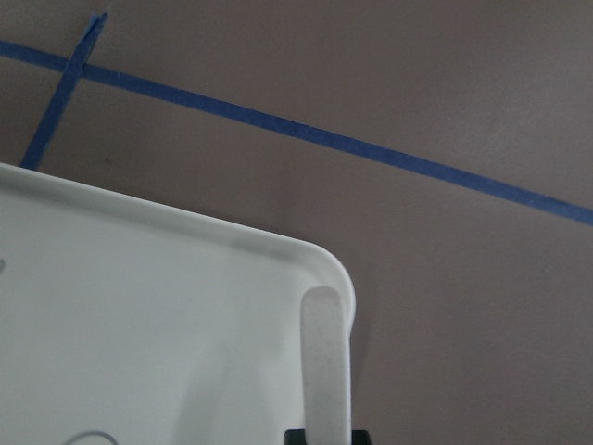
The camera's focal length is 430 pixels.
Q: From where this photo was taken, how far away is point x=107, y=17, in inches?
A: 11
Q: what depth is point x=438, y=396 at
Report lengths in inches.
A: 9
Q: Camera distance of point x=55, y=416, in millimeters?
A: 213
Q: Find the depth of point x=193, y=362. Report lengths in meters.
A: 0.22
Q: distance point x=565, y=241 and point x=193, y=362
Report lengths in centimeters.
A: 23
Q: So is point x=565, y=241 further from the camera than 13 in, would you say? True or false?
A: false
